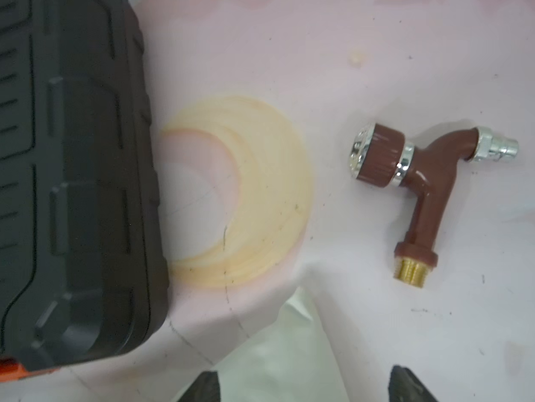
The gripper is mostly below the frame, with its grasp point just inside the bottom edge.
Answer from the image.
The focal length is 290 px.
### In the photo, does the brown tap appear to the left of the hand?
Nope

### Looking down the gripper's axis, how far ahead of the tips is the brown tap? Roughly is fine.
Roughly 12 cm

